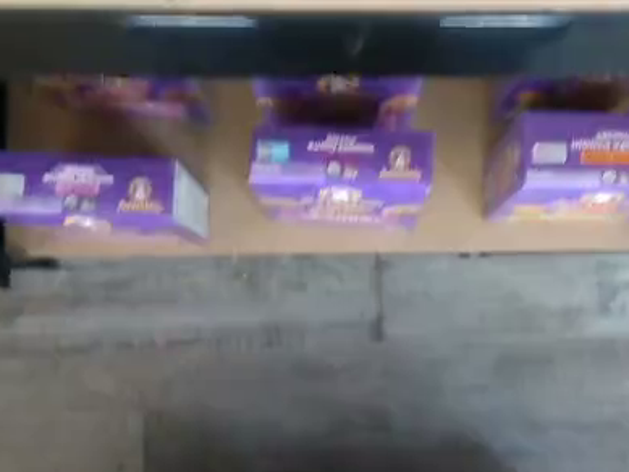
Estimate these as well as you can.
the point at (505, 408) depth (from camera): 982 millimeters.
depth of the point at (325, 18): 299 millimeters.
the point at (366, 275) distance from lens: 1006 millimeters.
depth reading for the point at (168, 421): 996 millimeters.
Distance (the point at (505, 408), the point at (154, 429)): 356 millimeters.
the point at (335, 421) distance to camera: 988 millimeters.
